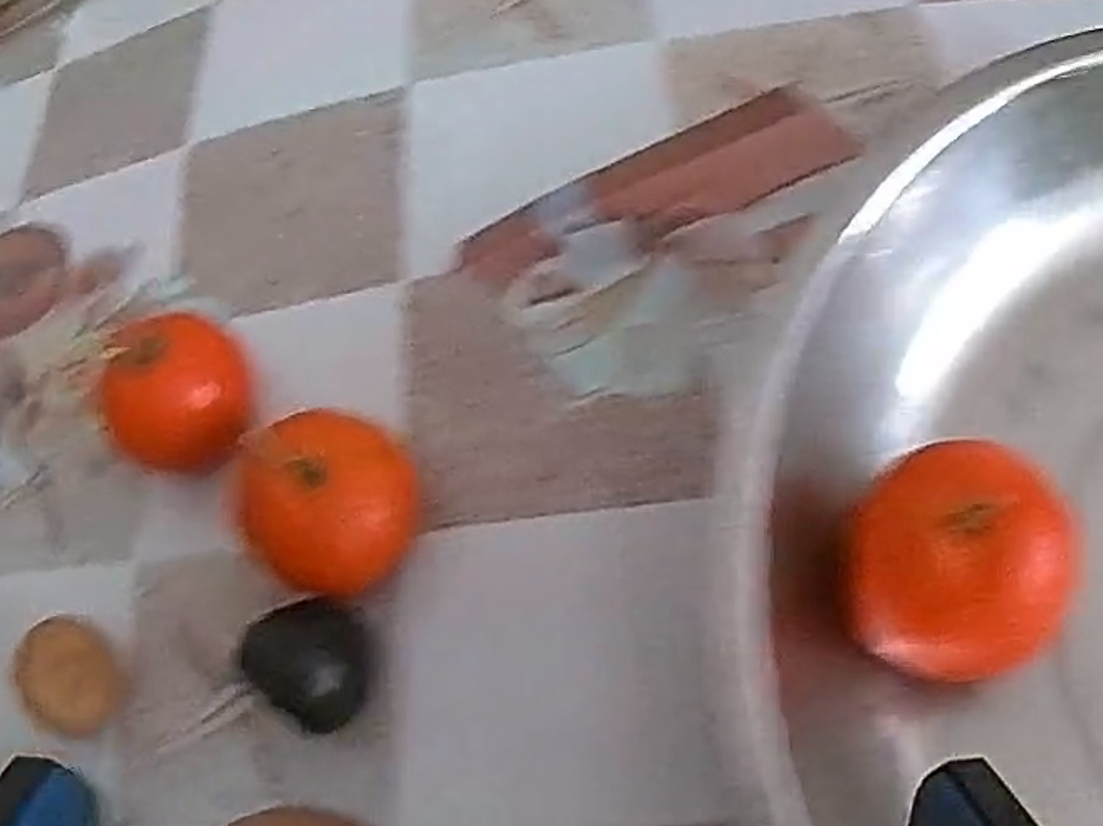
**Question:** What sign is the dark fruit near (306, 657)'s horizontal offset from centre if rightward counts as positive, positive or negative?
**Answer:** Negative.

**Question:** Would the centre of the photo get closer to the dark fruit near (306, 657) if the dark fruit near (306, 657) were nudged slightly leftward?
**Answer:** No.

